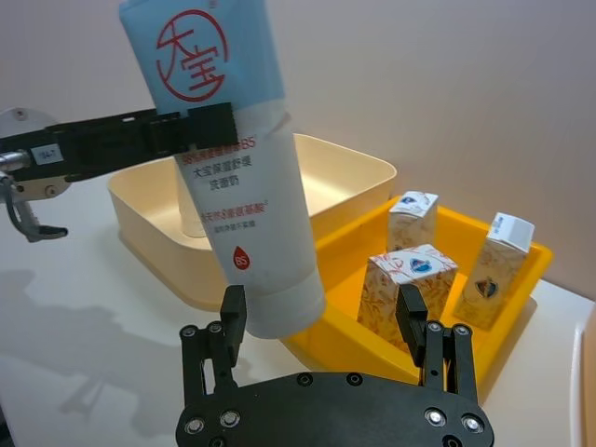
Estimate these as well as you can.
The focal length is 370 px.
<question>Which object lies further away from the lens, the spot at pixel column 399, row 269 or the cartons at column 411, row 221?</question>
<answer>the cartons at column 411, row 221</answer>
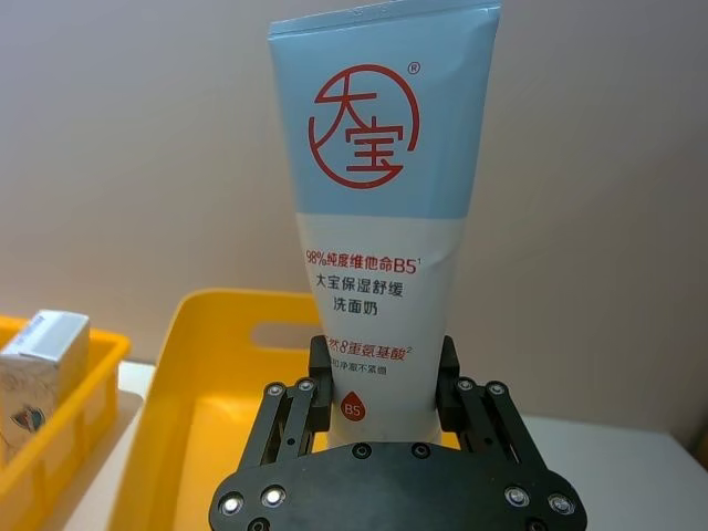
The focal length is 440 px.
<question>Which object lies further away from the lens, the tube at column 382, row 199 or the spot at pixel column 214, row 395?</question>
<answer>the spot at pixel column 214, row 395</answer>
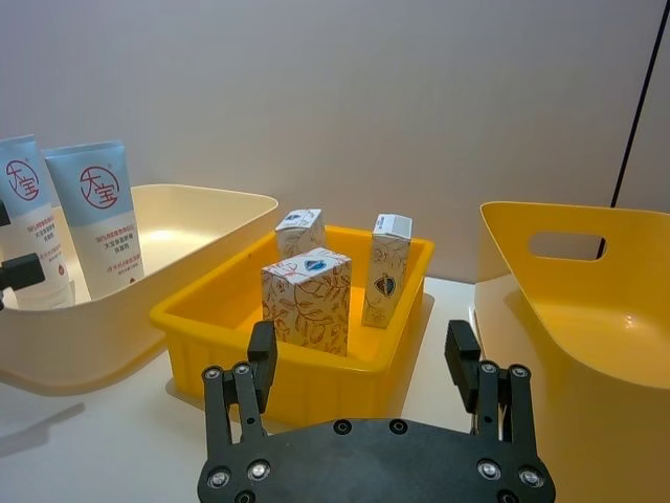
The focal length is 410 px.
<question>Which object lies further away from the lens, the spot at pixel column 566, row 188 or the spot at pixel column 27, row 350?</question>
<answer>the spot at pixel column 566, row 188</answer>
